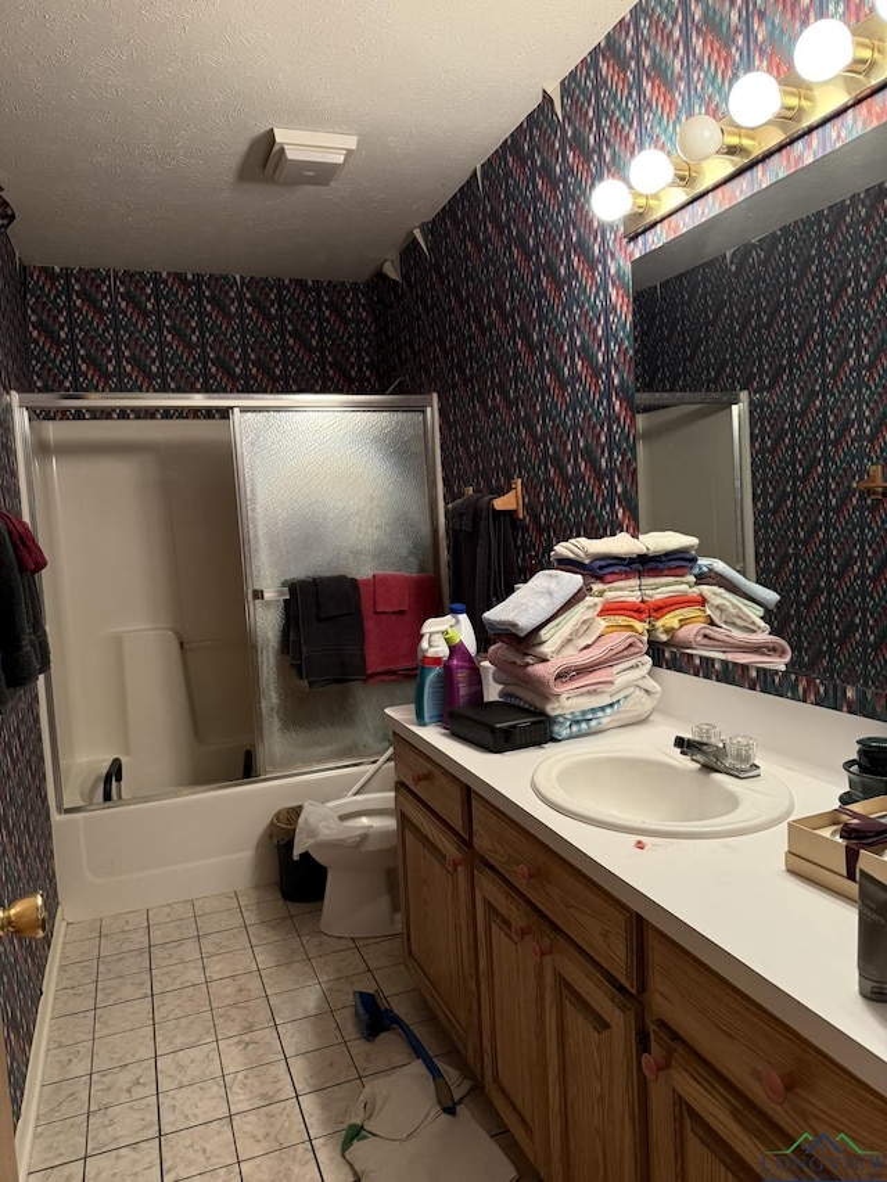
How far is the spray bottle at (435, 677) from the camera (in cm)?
200.0
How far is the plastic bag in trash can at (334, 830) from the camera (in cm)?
254.1
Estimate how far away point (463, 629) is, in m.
2.146
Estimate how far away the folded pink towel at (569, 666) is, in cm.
176.1
